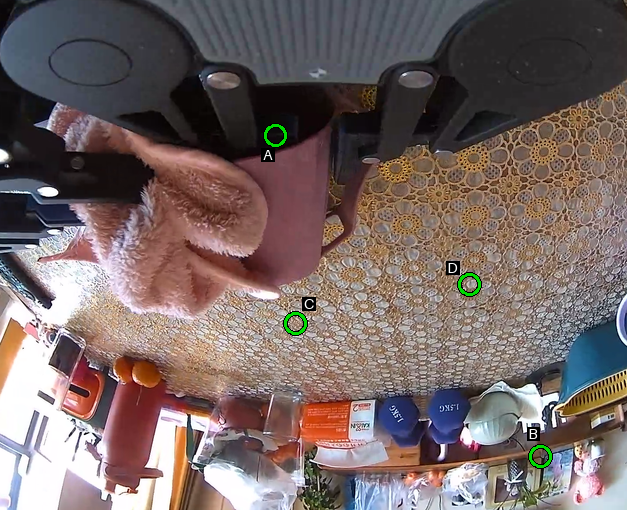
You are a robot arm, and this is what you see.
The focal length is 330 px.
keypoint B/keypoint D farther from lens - Keypoint B.
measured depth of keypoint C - 13 in.
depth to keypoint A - 4 in.
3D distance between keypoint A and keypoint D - 9 in.
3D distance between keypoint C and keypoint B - 75 in.
